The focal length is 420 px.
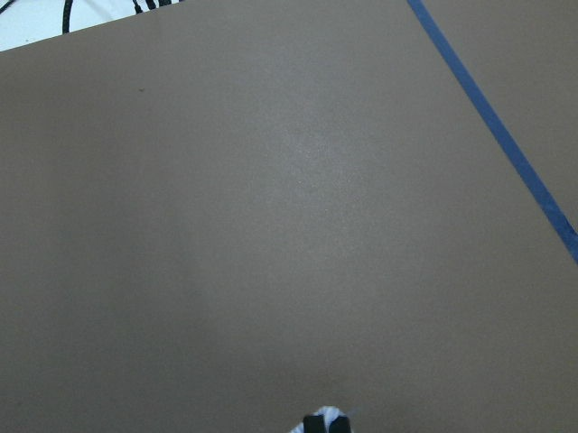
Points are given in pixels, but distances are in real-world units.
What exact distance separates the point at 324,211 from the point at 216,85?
12.5cm

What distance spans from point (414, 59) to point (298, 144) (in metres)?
0.109

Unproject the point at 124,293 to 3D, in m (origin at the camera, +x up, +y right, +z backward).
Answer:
(-0.044, -0.093, -0.235)

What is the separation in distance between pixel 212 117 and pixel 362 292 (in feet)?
0.505

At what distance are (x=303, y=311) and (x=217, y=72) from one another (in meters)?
0.184

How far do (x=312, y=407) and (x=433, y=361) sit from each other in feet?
0.215

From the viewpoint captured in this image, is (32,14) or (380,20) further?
(32,14)

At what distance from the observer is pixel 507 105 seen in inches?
10.88

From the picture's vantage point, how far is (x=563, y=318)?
217 millimetres

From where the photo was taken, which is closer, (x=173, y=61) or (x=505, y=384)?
(x=505, y=384)

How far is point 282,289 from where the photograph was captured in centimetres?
23.1

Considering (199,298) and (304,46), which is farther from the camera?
(304,46)

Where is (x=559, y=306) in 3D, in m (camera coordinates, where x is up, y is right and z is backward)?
(-0.048, 0.142, -0.219)

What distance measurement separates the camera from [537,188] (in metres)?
0.249

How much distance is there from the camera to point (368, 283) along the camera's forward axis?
0.755 feet

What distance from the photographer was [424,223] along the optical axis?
244mm

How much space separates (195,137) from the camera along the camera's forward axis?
0.279 meters

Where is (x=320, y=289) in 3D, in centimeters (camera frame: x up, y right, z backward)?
(-4.1, 1.7, -23.0)

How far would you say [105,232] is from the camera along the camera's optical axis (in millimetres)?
252

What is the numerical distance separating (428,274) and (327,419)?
0.096 meters

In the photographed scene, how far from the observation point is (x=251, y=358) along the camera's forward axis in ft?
0.710

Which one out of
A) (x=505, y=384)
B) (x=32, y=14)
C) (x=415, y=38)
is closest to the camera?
(x=505, y=384)

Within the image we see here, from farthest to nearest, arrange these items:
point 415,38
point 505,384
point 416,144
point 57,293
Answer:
point 415,38
point 416,144
point 57,293
point 505,384
